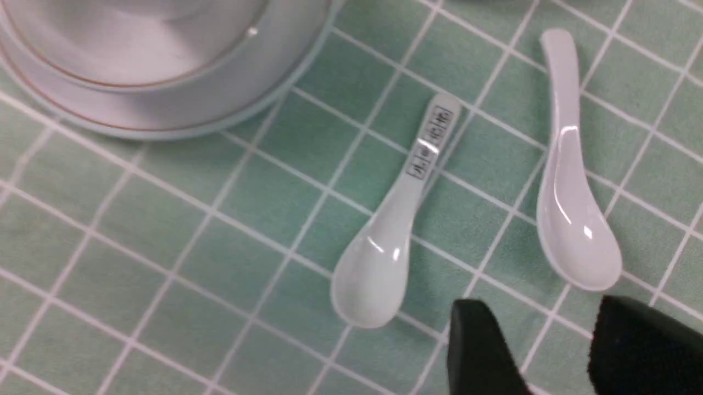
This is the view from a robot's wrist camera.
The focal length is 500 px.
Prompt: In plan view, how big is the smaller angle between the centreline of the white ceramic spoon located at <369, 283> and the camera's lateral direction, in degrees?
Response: About 70 deg

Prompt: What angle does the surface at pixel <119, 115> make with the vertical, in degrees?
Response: About 88 deg

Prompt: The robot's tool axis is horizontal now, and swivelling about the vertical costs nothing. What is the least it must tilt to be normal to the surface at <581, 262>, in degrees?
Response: About 72 deg

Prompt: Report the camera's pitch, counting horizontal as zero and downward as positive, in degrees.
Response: About 85 deg

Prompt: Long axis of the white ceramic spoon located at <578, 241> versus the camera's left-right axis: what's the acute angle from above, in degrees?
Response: About 83 deg

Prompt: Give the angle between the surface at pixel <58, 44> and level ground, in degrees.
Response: About 72 deg

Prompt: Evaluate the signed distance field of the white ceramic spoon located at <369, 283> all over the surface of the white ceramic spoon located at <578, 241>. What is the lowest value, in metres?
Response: About 0.047 m

